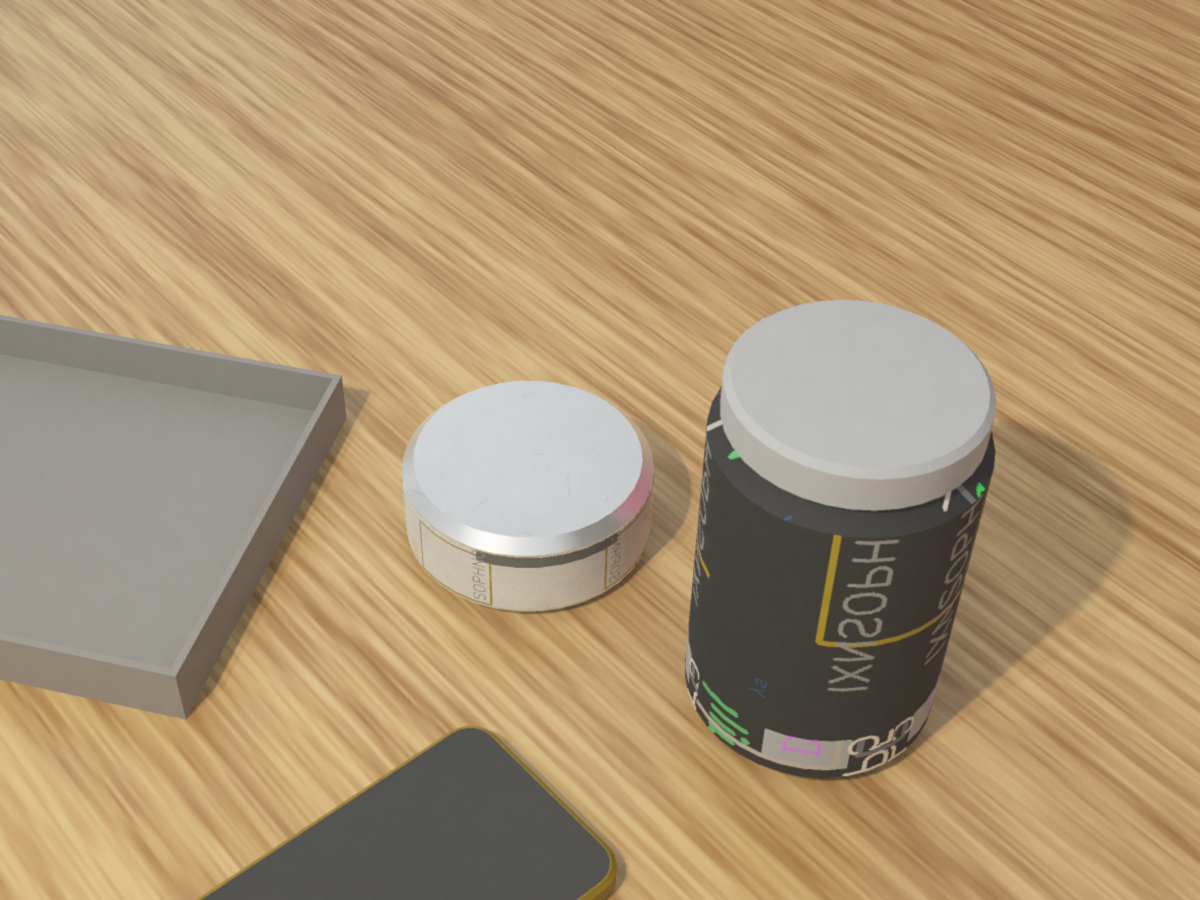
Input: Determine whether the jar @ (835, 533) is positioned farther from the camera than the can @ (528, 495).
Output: no
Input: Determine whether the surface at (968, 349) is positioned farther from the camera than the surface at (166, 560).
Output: no
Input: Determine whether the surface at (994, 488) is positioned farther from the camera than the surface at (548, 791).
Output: yes
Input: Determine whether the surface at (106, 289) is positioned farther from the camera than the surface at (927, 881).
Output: yes
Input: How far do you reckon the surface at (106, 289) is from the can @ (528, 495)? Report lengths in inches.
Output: 9.3 inches
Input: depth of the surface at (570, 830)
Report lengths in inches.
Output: 18.5 inches
